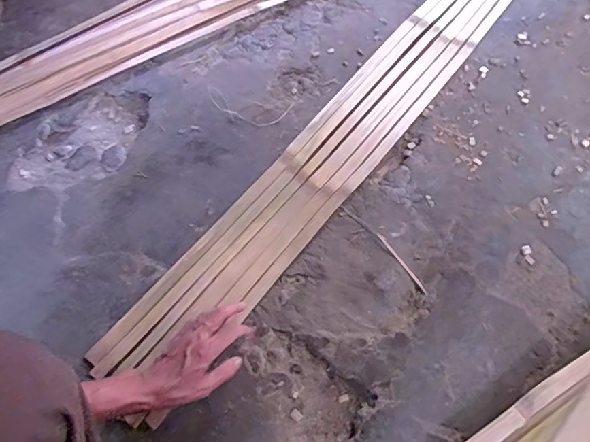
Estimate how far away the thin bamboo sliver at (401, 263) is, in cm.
67.8
